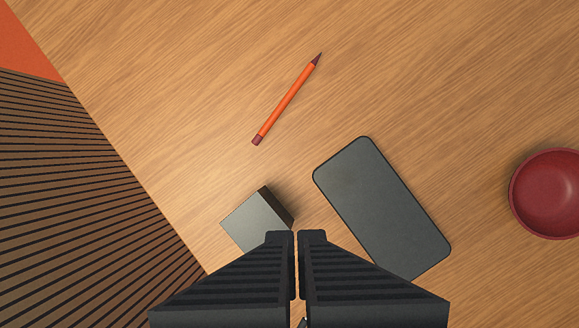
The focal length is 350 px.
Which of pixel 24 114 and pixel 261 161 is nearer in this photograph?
pixel 261 161

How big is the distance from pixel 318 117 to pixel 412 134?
3.87 inches

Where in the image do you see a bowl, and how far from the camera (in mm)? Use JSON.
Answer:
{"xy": [547, 193], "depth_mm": 348}

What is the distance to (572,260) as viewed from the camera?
0.35m

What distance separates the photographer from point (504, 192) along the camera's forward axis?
355 mm

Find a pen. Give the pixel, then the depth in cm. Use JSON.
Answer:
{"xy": [285, 101], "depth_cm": 36.2}

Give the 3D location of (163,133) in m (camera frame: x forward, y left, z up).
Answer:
(0.383, 0.138, 0.033)

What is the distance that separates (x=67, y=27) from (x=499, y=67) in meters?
0.46

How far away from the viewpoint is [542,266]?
355 millimetres

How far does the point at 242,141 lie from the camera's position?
37.6cm

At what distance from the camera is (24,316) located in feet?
1.71

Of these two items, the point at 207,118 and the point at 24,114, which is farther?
the point at 24,114

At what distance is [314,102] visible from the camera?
36.7 cm

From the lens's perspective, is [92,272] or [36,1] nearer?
[36,1]

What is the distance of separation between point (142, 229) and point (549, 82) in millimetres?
899

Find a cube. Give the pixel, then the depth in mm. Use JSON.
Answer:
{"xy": [257, 219], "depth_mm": 329}

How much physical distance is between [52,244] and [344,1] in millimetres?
652

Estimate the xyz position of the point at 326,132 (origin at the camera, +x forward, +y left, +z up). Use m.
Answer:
(0.368, -0.038, 0.033)

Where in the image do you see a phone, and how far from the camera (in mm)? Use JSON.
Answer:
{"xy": [381, 210], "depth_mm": 358}

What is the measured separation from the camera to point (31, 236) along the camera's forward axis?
0.62 metres

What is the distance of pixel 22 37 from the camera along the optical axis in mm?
1374
